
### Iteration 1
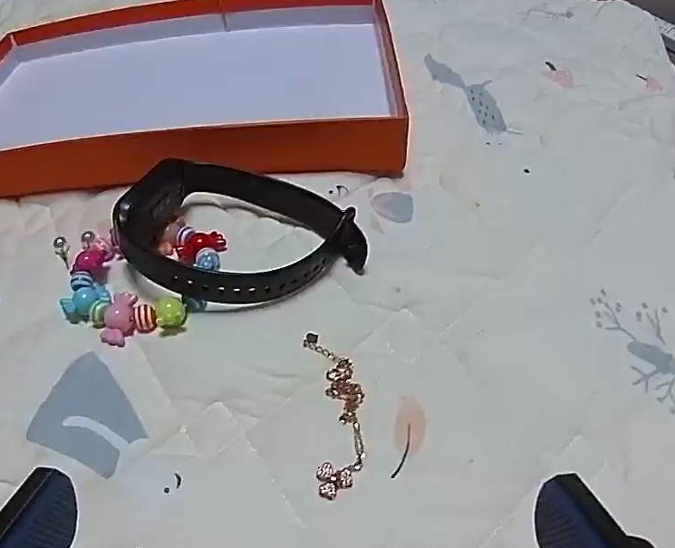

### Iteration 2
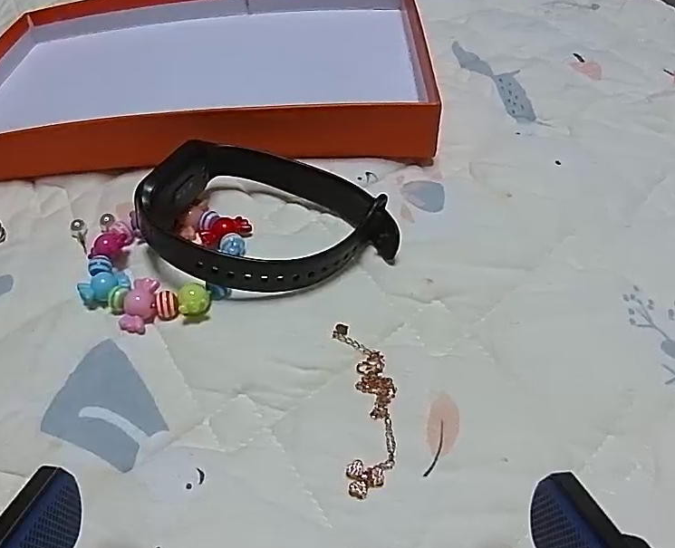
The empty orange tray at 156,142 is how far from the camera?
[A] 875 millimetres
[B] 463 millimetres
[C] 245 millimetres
[C]
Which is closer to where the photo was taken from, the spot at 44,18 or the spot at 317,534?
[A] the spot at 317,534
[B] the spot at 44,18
[A]
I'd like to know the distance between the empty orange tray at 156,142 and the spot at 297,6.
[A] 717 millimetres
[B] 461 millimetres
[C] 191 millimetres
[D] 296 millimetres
[C]
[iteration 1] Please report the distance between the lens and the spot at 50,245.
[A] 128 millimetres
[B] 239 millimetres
[B]
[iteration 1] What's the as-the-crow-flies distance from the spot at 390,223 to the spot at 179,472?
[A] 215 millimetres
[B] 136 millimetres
[B]
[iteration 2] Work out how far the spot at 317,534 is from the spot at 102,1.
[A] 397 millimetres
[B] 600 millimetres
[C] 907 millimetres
[A]
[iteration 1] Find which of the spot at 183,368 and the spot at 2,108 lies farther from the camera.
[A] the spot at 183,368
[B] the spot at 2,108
[B]
